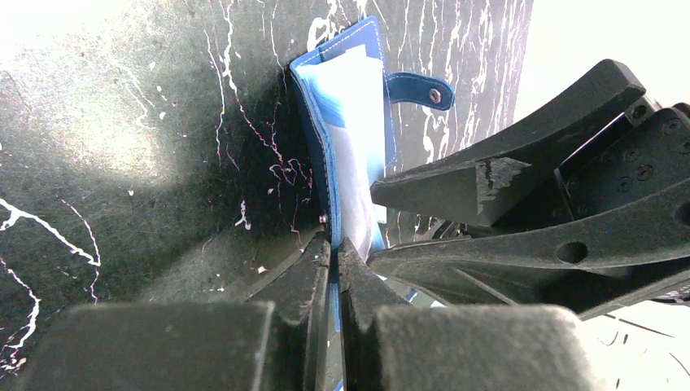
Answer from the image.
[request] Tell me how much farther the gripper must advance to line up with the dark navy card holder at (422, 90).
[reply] It's 11.5 centimeters.
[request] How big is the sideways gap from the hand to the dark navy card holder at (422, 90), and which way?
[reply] Just about 5.6 centimeters right.
